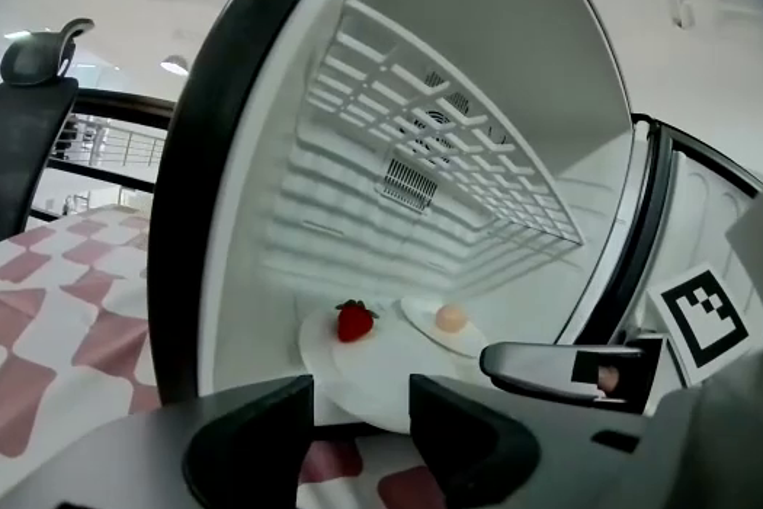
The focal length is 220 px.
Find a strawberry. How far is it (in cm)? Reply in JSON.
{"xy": [355, 320], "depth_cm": 18.6}
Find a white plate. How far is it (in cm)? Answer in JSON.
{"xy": [468, 343], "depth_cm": 28.4}
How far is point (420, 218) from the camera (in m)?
0.326
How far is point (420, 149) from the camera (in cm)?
21.0
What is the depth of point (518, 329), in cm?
28.2
